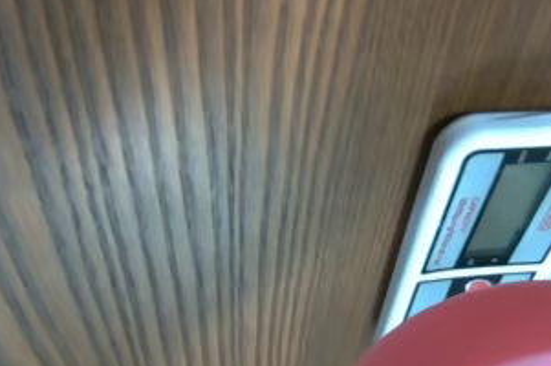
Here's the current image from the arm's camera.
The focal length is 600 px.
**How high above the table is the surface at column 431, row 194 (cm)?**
1.5 centimetres.

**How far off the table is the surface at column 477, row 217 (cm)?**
1.8 centimetres.

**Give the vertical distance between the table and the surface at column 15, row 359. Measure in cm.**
0.0 centimetres.

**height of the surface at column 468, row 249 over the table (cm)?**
1.8 centimetres.

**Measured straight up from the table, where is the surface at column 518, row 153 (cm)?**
1.9 centimetres.

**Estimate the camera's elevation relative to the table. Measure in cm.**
14.3 centimetres.

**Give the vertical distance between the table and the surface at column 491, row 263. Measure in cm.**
2.0 centimetres.

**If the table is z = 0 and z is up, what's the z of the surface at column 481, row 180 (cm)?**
1.8 centimetres.

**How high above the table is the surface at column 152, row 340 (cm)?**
0.0 centimetres.

